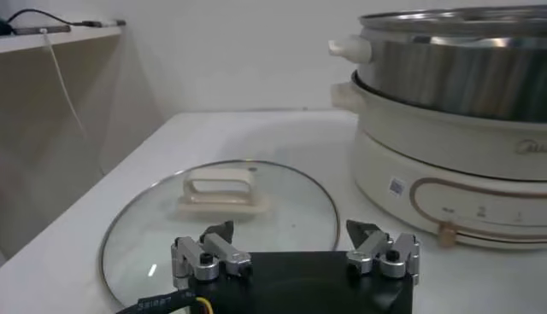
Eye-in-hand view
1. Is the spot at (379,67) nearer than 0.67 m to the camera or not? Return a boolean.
True
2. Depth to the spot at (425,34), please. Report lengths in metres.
0.233 m
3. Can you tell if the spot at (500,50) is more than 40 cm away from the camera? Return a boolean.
False
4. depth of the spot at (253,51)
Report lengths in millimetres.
645 mm
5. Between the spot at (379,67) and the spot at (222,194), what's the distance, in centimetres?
22.8 cm
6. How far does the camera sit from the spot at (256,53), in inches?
25.4 in
